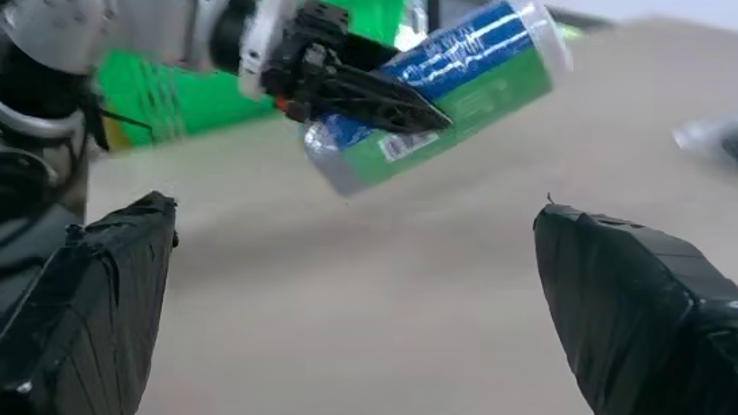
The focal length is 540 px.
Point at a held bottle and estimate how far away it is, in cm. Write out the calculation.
Pixel: (442, 86)
Endpoints: (409, 50), (460, 141)
Apparent size = √((460 − 409)² + (141 − 50)²) = 104 px
Real size ≈ 6.3 cm
Depth = focal length × real size ÷ apparent size = 540 × 6.3 ÷ 104 = 32.7 cm
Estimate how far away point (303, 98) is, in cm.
30.9
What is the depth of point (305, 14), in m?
0.305
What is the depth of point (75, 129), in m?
0.369
